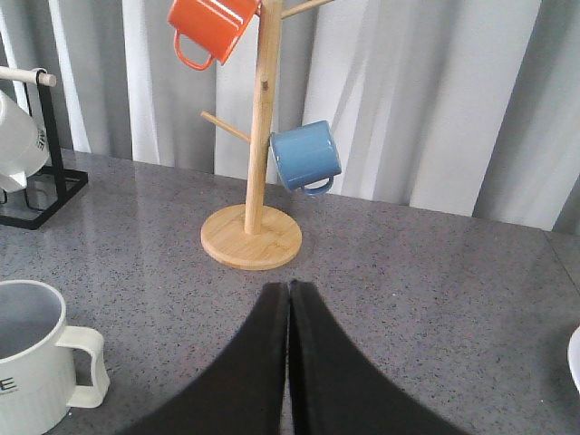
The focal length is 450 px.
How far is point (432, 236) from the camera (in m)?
0.637
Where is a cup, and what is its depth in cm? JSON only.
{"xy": [304, 151], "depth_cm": 49.1}
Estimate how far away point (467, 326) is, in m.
0.497
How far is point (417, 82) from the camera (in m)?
0.610
